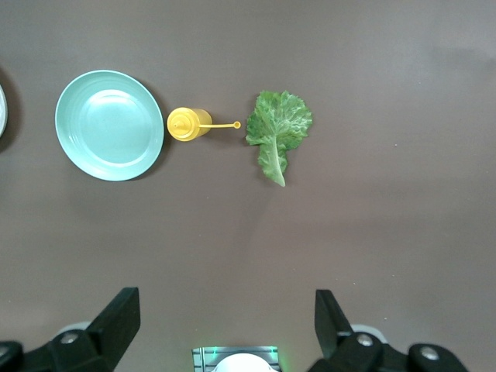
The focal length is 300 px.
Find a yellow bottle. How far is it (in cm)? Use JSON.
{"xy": [188, 124], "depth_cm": 41.8}
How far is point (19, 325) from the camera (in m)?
0.675
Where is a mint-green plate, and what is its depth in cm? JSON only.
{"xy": [109, 122], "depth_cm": 56.0}
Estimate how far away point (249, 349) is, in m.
0.689
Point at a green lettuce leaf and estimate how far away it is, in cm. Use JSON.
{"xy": [280, 122], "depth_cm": 54.7}
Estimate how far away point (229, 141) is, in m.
0.575
